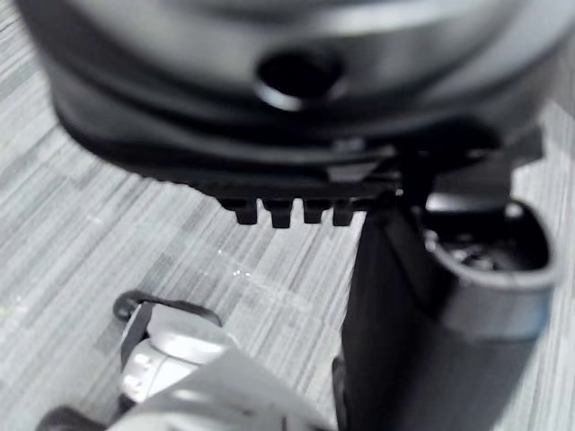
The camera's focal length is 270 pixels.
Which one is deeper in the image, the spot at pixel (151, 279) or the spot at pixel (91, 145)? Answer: the spot at pixel (151, 279)
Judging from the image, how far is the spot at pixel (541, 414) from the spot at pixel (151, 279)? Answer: about 103.9 cm
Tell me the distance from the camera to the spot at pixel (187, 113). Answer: about 4.6 cm
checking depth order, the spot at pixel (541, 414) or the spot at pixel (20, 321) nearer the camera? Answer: the spot at pixel (20, 321)
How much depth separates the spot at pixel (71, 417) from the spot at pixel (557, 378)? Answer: about 32.6 cm
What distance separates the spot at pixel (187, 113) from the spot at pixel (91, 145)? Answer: about 2.6 cm
